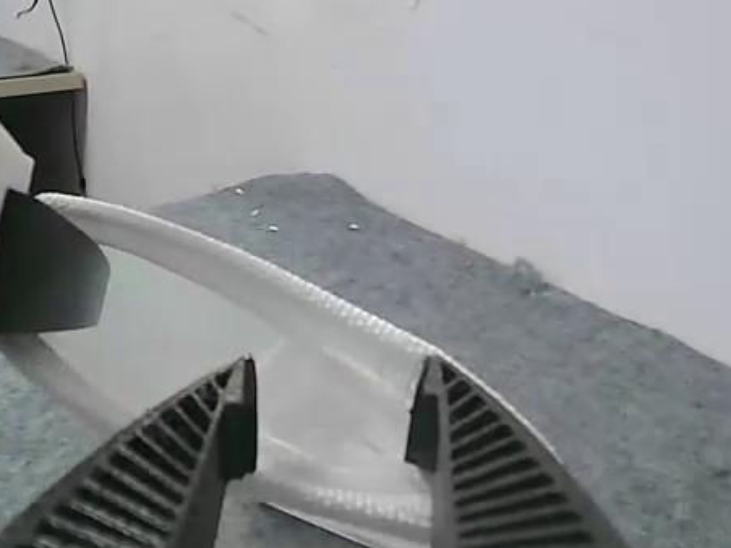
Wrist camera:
I want to know how far the surface at (577,320) is from the camera. A rough figure will do.
about 51 centimeters

What's the distance to the surface at (346,192) from the camera position? A rough figure will do.
about 72 centimeters

Can you measure the surface at (346,192) to the surface at (21,402)? A rough figure will do.
about 39 centimeters

What's the z-distance of the surface at (618,179) from the camera? A rough figure will do.
about 50 centimeters

how about the surface at (21,402), is it farther than 20 centimeters from the camera
(Y/N)
Y

Is the surface at (671,132) or is the surface at (538,206) the farther one from the camera?
the surface at (538,206)

For this image, determine the depth of the surface at (592,271). A rough figure will do.
about 53 centimeters

If you measured straight from the surface at (592,271) to the surface at (618,179) with a ruler, what would you get? A rough figure will do.
about 7 centimeters

